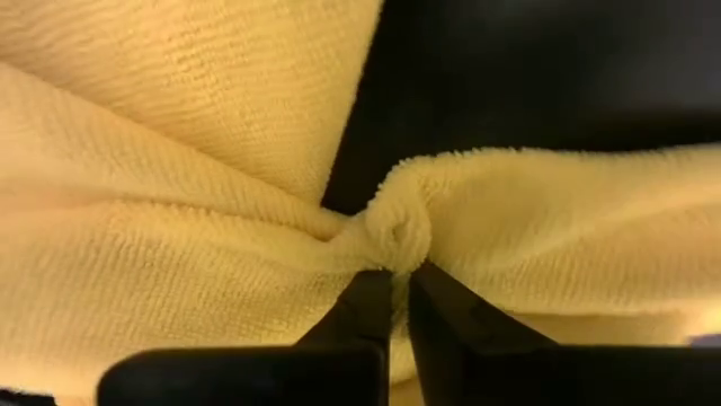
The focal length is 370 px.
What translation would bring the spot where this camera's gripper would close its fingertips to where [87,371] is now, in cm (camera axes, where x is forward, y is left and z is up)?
(0.1, 9.5, -3.2)

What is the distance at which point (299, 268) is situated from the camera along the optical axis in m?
0.10

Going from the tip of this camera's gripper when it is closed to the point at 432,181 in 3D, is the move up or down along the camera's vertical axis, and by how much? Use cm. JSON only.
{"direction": "up", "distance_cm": 2.5}

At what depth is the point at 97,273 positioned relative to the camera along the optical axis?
3.74 inches

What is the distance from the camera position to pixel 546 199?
95 mm

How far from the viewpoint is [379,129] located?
0.303 ft

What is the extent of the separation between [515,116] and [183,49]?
0.253ft

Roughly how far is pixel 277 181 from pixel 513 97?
6.3cm

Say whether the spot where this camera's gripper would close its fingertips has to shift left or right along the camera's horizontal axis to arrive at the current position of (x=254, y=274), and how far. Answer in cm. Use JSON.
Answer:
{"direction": "left", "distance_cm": 4.1}

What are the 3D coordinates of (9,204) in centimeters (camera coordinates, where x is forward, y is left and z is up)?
(9.3, 9.1, 0.0)

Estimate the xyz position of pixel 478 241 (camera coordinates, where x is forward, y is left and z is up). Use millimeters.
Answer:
(100, -32, -10)

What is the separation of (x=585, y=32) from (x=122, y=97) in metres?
0.10

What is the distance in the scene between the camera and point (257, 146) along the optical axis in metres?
0.09

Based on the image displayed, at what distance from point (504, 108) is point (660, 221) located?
57mm

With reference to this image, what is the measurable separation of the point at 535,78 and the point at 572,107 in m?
0.01

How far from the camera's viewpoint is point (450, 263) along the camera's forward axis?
0.10 meters

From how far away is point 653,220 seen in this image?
0.10 m

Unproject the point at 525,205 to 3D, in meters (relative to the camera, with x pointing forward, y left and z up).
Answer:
(0.096, -0.043, 0.000)

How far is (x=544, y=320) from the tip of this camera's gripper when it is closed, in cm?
4.8

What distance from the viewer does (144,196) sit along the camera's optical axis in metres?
0.09

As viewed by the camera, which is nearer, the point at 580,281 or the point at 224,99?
the point at 224,99

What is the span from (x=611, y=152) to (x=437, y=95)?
1.98 inches

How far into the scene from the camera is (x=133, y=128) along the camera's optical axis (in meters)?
0.08
